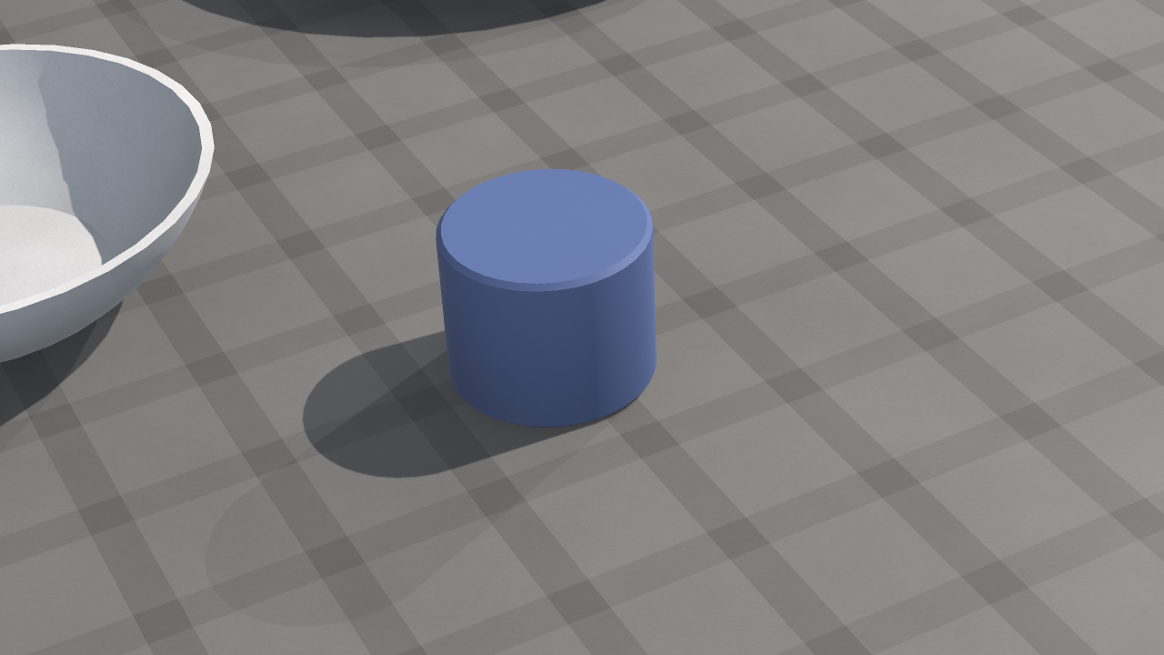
Operator: How far is the cylinder at <547, 297> from where the picture was taken? No need to be exact.
Robot: 47 cm
Operator: The spot at <540, 118> — depth? No need to be exact.
Robot: 60 cm
Operator: Say the depth of the spot at <765, 97>. No need to be exact.
Robot: 60 cm
